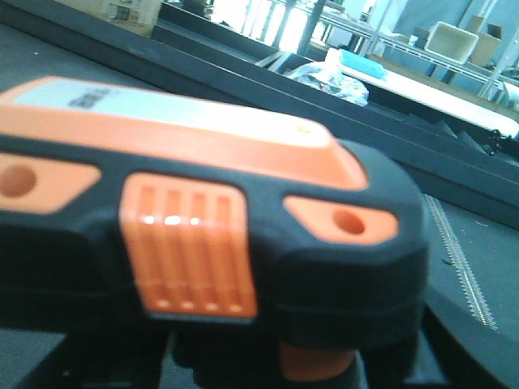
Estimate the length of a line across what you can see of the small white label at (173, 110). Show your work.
Real size ≈ 6.3 cm
Edges: (32, 89), (328, 134)
Size in the image = √((328 − 32)² + (134 − 89)²) = 299 px
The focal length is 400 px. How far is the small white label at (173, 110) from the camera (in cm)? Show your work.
Distance = focal length × real size / size in the image = 400 × 6.3 / 299 = 8.4 cm
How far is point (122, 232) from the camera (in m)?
0.061
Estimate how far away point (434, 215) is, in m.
0.670
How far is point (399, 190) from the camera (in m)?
0.073
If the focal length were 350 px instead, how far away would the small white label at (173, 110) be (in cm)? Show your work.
Distance = focal length × real size / size in the image = 350 × 6.3 / 299 = 7.4 cm
